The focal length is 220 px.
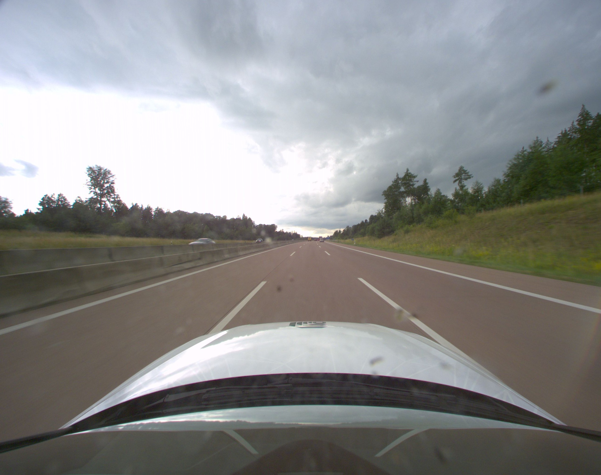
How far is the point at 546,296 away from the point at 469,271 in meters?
4.09

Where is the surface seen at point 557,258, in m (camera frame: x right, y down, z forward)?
(12.04, 1.06, 10.70)

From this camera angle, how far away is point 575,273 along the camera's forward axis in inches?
364

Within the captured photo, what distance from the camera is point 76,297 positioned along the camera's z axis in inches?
234

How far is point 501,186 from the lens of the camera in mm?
31158

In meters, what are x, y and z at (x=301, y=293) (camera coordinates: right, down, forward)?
(-0.10, 1.55, 6.18)

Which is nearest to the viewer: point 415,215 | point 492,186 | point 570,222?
point 570,222

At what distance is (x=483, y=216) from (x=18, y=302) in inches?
1266

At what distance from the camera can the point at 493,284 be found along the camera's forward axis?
7.06 meters

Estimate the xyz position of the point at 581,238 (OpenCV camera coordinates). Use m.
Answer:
(15.03, 0.13, 12.23)

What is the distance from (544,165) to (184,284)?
123ft

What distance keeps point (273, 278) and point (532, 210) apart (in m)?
22.3

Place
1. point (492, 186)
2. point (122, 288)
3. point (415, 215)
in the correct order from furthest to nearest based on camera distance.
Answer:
point (415, 215) > point (492, 186) > point (122, 288)

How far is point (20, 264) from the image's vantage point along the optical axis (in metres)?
6.76

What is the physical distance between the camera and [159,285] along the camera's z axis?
753 cm

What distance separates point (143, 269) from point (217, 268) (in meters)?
3.51

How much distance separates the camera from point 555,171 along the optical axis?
78.2 ft

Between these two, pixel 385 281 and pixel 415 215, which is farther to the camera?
pixel 415 215

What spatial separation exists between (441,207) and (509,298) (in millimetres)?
44530

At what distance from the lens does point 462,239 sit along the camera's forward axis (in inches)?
839

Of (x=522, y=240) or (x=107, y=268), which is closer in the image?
(x=107, y=268)

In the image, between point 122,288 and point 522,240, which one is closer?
point 122,288

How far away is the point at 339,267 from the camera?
38.2ft
